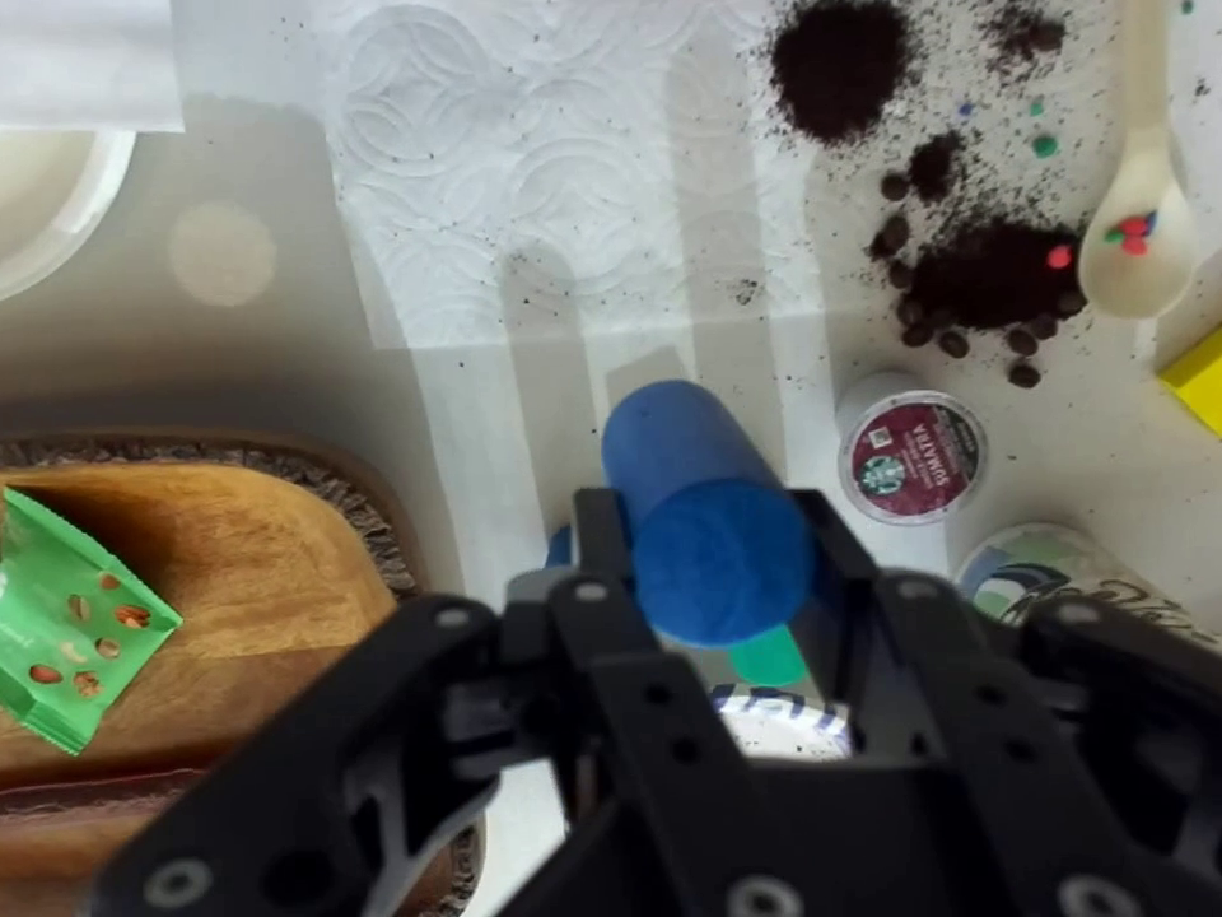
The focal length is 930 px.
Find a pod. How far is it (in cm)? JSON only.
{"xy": [914, 457], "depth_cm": 31.4}
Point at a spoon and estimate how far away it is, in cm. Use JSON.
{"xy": [1147, 142], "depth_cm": 30.0}
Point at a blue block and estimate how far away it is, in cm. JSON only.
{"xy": [710, 535], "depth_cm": 15.4}
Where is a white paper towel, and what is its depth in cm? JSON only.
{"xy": [532, 167], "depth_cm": 34.0}
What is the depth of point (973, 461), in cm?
31.2
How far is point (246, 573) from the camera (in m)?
0.405
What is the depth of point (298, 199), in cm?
35.4
